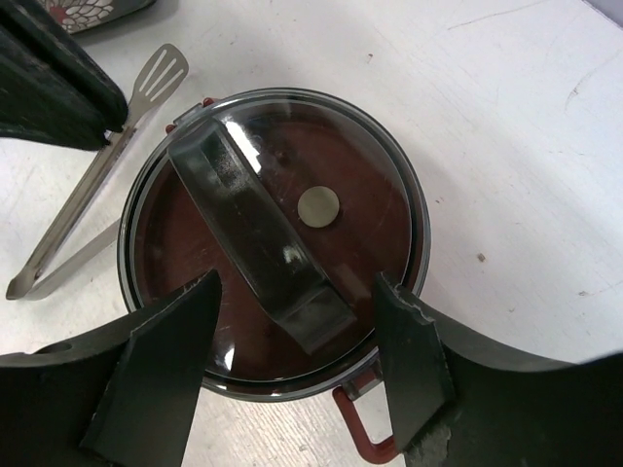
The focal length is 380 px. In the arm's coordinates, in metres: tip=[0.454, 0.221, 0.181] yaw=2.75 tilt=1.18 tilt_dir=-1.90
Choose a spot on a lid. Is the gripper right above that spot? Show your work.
Lid: pixel (297, 199)
Where the gripper would land: (295, 281)
Offset right in the picture ≈ -0.006 m
Offset up in the picture ≈ 0.045 m
Picture right, in the arm's axes = (cos(yaw), sin(yaw)) = (cos(2.75), sin(2.75)) = (-0.924, 0.382)
Picture up, in the arm's axes = (-sin(yaw), cos(yaw)) = (-0.382, -0.924)
Move = offset right × picture right + offset up × picture up = -0.006 × (-0.924, 0.382) + 0.045 × (-0.382, -0.924) = (-0.012, -0.044) m
New position = tip + move = (0.454, 0.221) + (-0.012, -0.044) = (0.442, 0.177) m
Distance to move = √((-0.012)² + (-0.044)²) = 0.046 m
Lined up (within 0.02 m)? 0.046 ≥ 0.02, so no
